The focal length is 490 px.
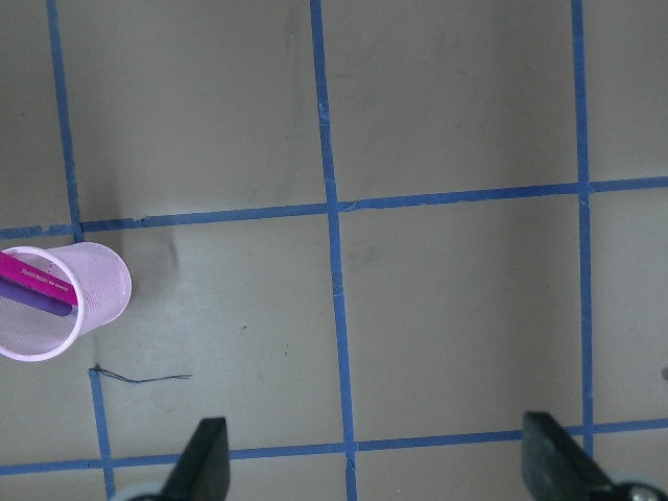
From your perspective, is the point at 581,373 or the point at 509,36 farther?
the point at 581,373

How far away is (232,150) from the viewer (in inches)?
17.96

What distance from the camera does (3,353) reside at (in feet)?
1.236

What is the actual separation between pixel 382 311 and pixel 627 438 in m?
0.279

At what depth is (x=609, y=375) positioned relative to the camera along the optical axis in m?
0.476

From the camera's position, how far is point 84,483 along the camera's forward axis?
492 millimetres

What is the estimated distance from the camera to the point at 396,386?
0.480m

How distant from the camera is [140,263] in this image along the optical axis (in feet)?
1.536

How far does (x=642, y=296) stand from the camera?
468 mm

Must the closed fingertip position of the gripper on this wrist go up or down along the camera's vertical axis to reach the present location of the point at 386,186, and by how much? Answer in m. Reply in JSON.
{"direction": "up", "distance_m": 0.118}

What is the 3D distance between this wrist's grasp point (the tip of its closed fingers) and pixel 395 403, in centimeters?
33.8

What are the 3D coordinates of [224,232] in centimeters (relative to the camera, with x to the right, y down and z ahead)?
(-10.6, -1.8, 46.4)

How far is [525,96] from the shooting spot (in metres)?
0.449

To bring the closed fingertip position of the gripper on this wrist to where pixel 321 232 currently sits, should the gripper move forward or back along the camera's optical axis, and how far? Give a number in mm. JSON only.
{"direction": "forward", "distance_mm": 304}

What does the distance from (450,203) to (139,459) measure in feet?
1.316

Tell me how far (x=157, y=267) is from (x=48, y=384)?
16.4 centimetres

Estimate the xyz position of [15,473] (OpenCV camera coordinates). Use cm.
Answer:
(-32.9, 22.8, 49.2)

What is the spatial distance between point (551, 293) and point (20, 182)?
0.520 meters

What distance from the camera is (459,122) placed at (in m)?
0.452

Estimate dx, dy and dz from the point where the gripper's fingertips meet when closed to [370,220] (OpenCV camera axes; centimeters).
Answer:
(2.0, -8.6, 30.2)

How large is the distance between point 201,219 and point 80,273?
0.118 metres

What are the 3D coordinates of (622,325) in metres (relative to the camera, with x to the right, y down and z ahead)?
(0.279, 0.073, 0.471)

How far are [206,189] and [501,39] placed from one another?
30.6 centimetres

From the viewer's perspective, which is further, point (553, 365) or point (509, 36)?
point (553, 365)
